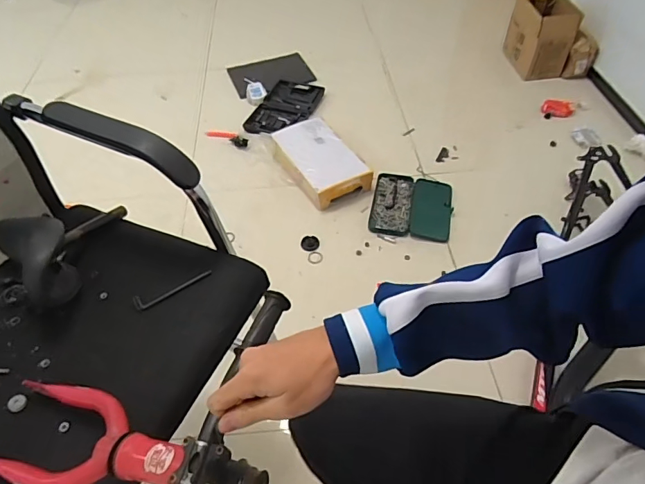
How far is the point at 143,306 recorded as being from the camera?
2.301ft

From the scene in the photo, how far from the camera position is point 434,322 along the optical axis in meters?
0.442

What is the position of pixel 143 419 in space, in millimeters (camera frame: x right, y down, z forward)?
(-241, 238, 607)

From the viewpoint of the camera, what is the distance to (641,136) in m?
1.566

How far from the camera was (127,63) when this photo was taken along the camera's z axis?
76.82 inches

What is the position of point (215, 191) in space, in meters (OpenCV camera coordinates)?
(-0.356, -0.168, 1.505)

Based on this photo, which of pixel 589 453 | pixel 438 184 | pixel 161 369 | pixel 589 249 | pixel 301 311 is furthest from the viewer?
pixel 438 184

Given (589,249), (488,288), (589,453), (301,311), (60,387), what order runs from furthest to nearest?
(301,311) > (60,387) > (589,453) > (488,288) > (589,249)

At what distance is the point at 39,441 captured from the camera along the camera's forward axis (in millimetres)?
571

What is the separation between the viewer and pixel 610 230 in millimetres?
345

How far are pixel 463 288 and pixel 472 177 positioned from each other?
1221 mm

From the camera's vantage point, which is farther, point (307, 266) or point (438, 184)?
point (438, 184)

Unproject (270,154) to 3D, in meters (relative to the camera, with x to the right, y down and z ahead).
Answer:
(-0.187, -0.311, 1.634)

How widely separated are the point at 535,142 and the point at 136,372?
4.895ft

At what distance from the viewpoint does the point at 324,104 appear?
188.9 cm

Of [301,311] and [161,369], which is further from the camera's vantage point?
[301,311]

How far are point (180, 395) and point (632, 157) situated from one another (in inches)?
63.50

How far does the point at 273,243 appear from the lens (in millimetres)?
1370

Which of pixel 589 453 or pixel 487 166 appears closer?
pixel 589 453

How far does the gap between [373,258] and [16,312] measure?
2.918ft

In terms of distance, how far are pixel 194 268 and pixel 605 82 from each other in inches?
71.03

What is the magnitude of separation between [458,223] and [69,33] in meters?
1.790

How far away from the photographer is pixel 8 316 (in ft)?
2.276
